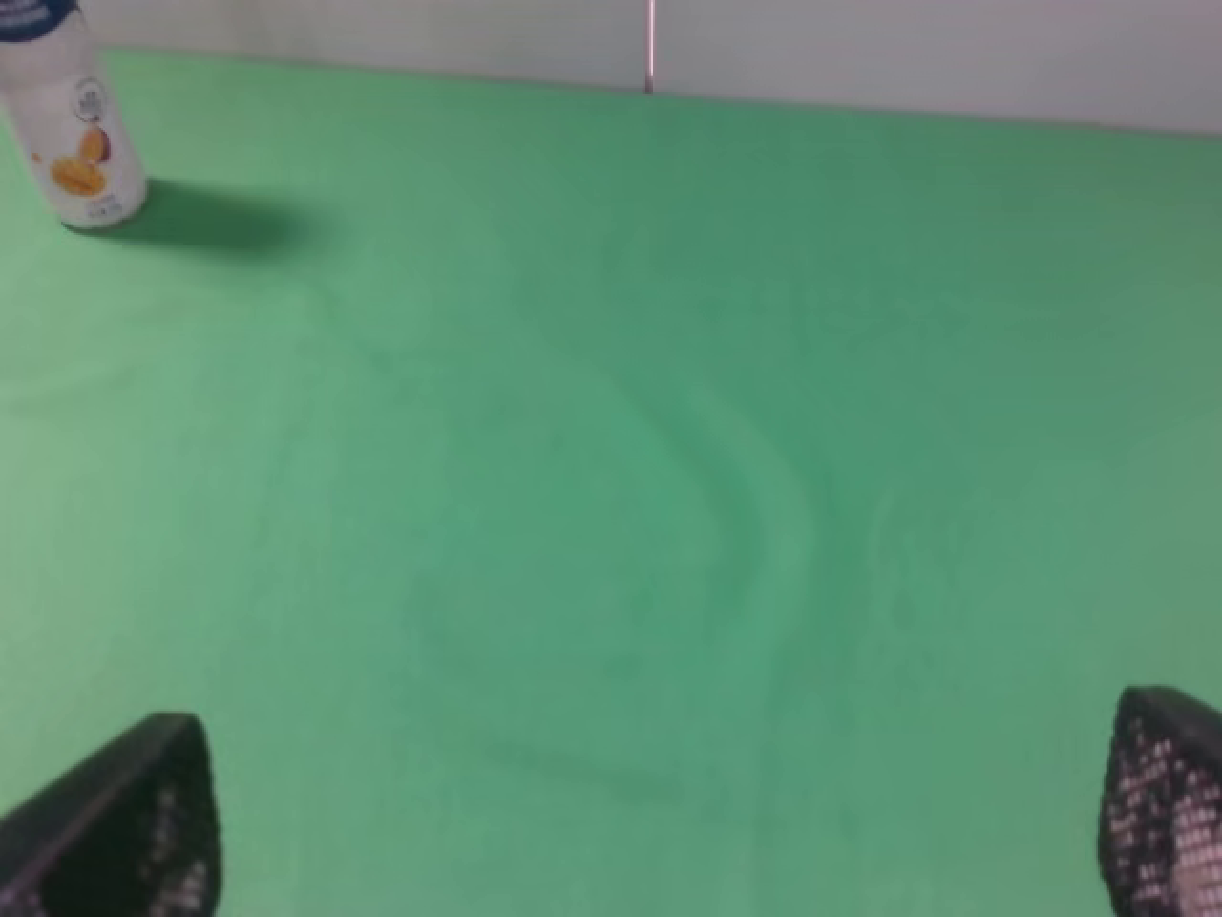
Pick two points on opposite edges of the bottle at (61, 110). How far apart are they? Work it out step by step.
Real size ≈ 4.6 cm
Edge pixels: (14, 129), (109, 93)
Apparent size = √((109 − 14)² + (129 − 93)²) = 102 px
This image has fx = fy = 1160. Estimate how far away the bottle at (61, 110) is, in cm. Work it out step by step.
Distance = focal length × real size / apparent size = 1160 × 4.6 / 102 = 52.3 cm
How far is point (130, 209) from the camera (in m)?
0.60
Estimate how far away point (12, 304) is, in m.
0.55
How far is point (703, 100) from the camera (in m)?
0.67
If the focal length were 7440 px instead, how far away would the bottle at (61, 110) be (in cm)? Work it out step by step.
Distance = focal length × real size / apparent size = 7440 × 4.6 / 102 = 335.5 cm
